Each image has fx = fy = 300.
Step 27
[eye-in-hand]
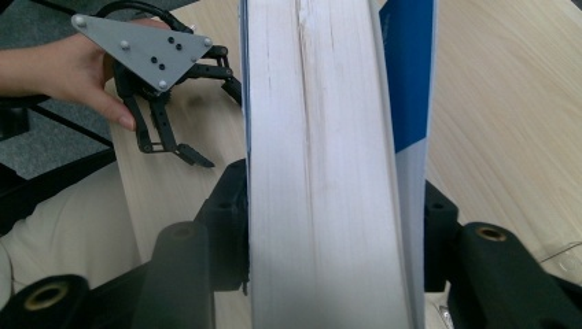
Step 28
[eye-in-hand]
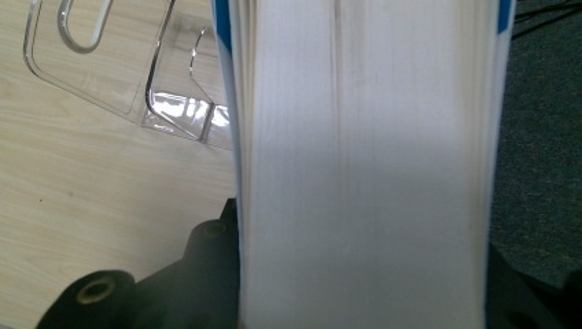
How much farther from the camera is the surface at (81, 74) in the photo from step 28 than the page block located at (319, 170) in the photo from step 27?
28.3 cm
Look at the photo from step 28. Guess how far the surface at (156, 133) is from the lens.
33.5 cm
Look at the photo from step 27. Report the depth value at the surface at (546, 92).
33.7 cm
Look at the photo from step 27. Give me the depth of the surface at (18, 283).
35.2 cm
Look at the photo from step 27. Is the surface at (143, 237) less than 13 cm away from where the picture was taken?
no
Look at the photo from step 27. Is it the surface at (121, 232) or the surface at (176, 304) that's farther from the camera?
the surface at (121, 232)
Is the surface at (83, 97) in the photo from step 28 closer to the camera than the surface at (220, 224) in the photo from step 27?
no
